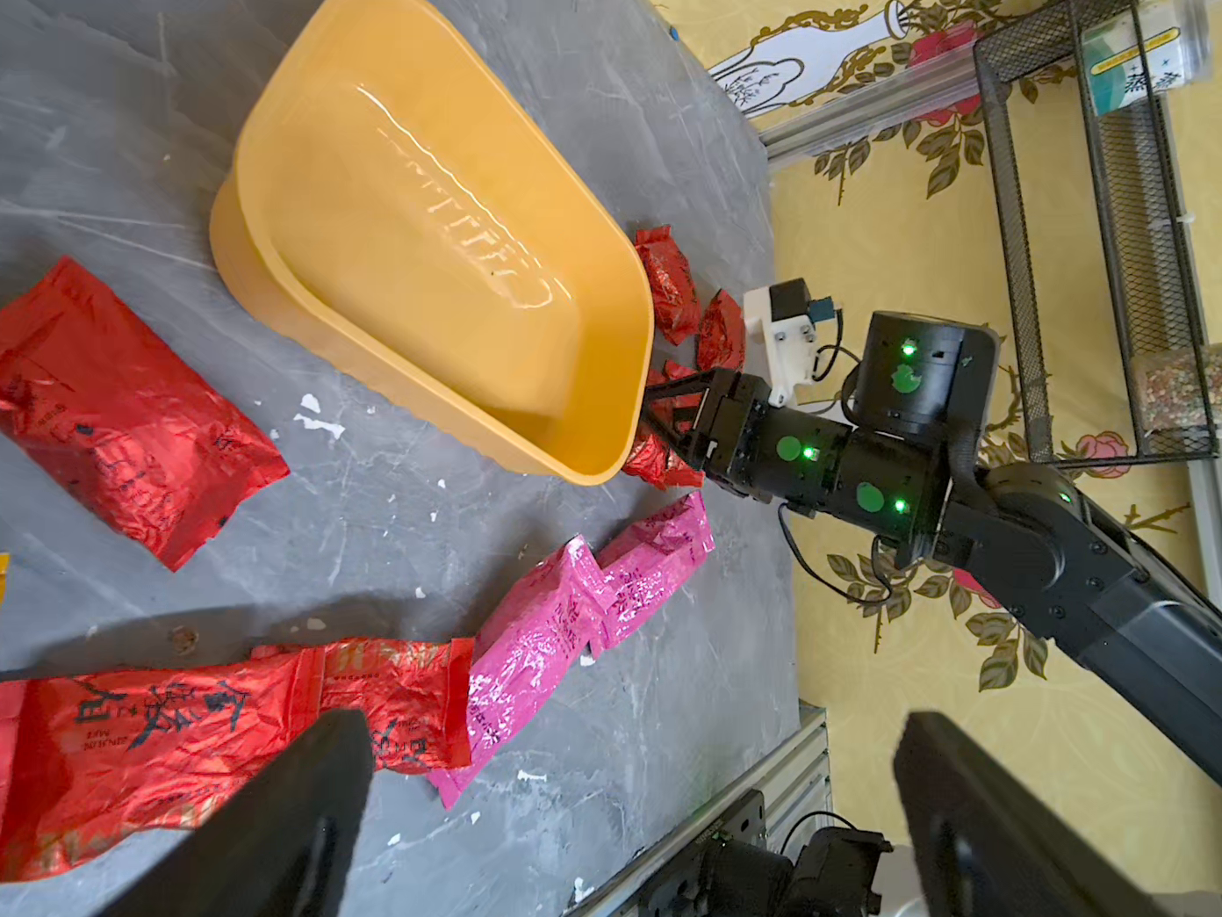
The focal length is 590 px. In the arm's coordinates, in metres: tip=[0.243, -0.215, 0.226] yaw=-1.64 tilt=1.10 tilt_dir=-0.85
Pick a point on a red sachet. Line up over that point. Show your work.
Red sachet: pixel (67, 370)
Spot straight below the gripper: (150, 635)
Offset right in the picture ≈ -0.042 m
Offset up in the picture ≈ 0.083 m
Picture right, in the arm's axes = (cos(yaw), sin(yaw)) = (cos(-1.64), sin(-1.64)) = (-0.069, -0.998)
Picture up, in the arm's axes = (-sin(yaw), cos(yaw)) = (0.998, -0.069)
Move = offset right × picture right + offset up × picture up = -0.042 × (-0.069, -0.998) + 0.083 × (0.998, -0.069) = (0.086, 0.036) m
Target = tip + move = (0.243, -0.215) + (0.086, 0.036) = (0.329, -0.179) m
Distance to move = √(0.086² + 0.036²) = 0.093 m
Lined up before the move (within 0.02 m)? 0.093 ≥ 0.02, so no
